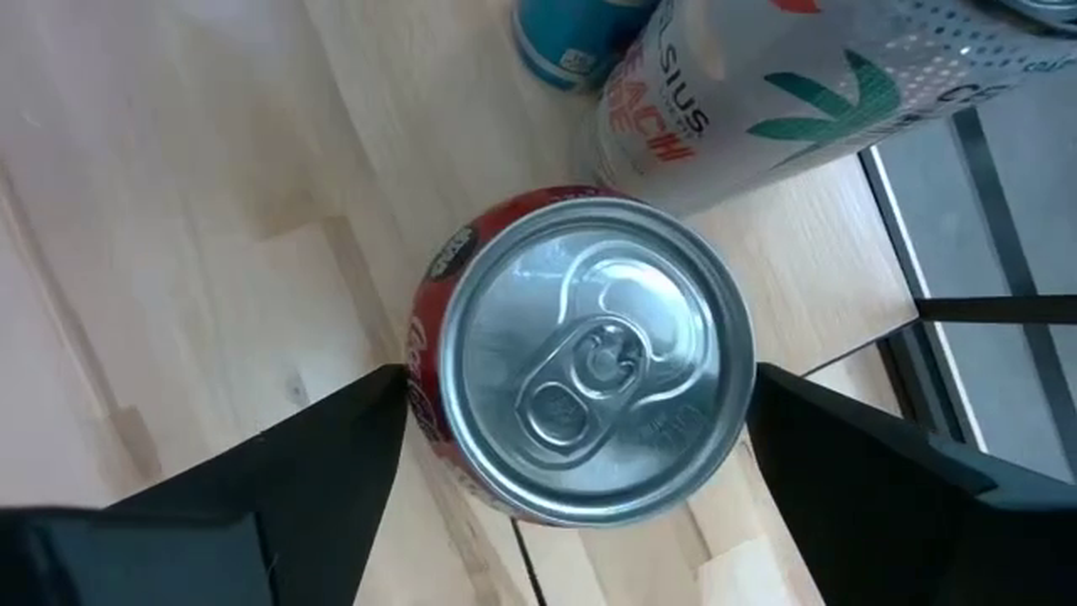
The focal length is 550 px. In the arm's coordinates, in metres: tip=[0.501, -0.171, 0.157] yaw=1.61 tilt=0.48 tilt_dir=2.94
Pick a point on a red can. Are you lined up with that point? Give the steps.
Red can: at (579, 379)
Where the gripper would land: (587, 391)
Gap right in the image ≈ -0.005 m
Gap up in the image ≈ 0.003 m
Image right, in the arm's axes = (cos(yaw), sin(yaw)) = (cos(1.61), sin(1.61)) = (-0.039, 0.999)
Image up, in the arm's axes = (-sin(yaw), cos(yaw)) = (-0.999, -0.039)
Move = gap right · image right + gap up · image up = -0.005 · (-0.039, 0.999) + 0.003 · (-0.999, -0.039) = (-0.003, -0.005) m
Goal = tip + move = (0.501, -0.171) + (-0.003, -0.005) = (0.498, -0.176) m
Distance to move = √((-0.003)² + (-0.005)²) = 0.006 m
Lined up (within 0.02 m)? 0.006 < 0.02, so yes
